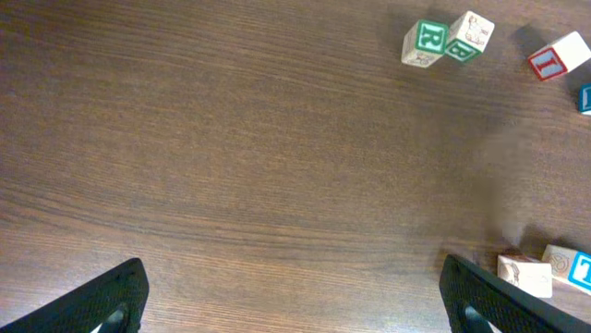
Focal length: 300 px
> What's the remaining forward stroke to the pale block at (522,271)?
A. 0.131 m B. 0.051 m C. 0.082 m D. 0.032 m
A
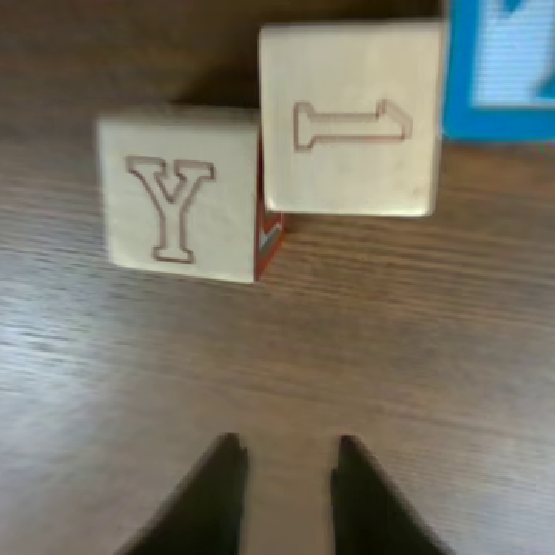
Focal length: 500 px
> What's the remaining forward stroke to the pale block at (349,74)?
0.019 m.
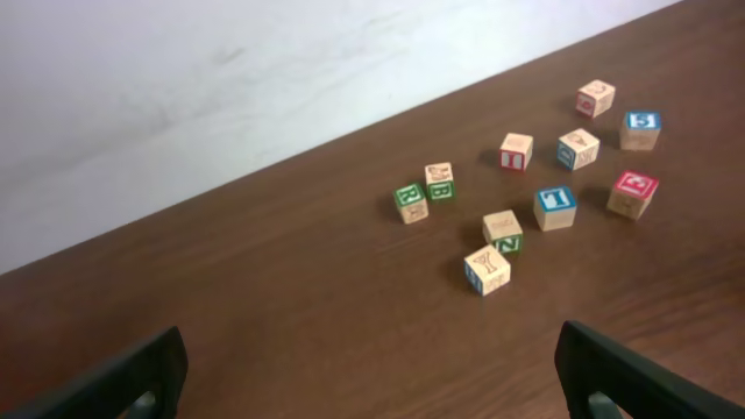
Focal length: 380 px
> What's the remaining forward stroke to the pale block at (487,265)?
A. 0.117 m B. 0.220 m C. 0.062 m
B
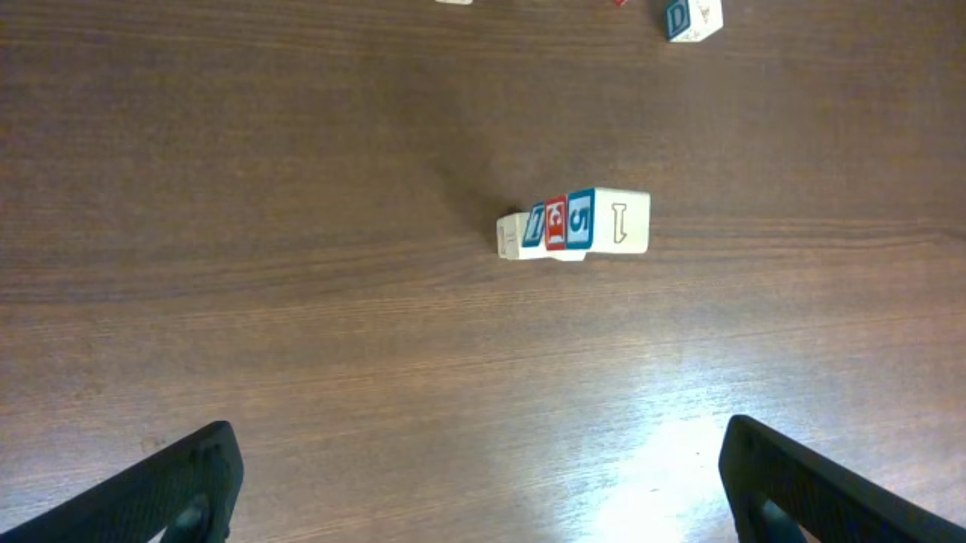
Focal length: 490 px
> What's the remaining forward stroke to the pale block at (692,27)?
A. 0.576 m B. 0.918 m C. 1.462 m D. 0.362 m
D
